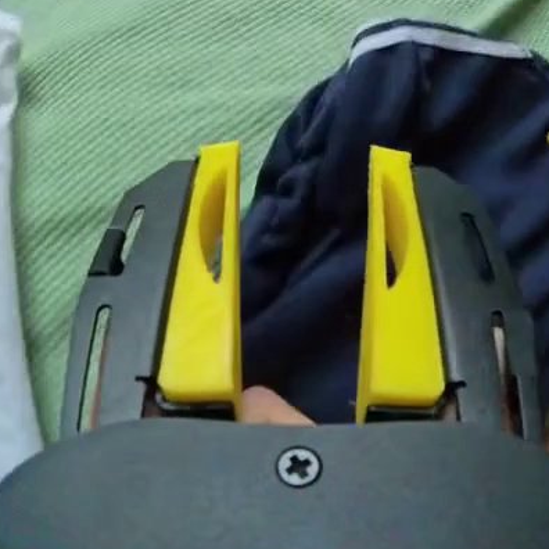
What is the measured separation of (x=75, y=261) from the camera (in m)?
0.249

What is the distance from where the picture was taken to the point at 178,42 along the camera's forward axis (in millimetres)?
272

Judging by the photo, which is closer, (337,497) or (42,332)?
(337,497)

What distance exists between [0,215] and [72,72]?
5.14 inches

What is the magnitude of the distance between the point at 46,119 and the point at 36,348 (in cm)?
16.8

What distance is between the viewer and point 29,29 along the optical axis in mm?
265

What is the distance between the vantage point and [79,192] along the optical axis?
25.1 centimetres

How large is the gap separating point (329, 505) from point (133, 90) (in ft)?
0.963

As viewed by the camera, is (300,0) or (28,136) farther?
(300,0)

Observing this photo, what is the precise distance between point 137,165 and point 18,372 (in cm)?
15.9

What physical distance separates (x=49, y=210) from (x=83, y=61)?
125 mm

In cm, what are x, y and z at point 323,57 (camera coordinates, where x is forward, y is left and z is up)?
(28.4, -3.9, 17.7)

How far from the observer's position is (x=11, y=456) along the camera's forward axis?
0.210 meters

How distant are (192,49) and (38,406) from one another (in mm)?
292

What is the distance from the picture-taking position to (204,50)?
275mm

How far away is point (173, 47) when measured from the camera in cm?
27.1

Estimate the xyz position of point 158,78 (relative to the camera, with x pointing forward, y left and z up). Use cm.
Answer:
(26.7, 9.3, 14.6)

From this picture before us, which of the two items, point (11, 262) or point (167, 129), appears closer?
point (11, 262)

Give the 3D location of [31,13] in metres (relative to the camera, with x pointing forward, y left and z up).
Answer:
(0.271, 0.241, 0.227)

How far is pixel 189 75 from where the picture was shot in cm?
27.0

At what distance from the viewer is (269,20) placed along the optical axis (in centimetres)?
28.6

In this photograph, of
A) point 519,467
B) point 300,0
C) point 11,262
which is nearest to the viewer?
point 519,467

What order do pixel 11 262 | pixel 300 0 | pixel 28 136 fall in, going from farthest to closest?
pixel 300 0 → pixel 28 136 → pixel 11 262
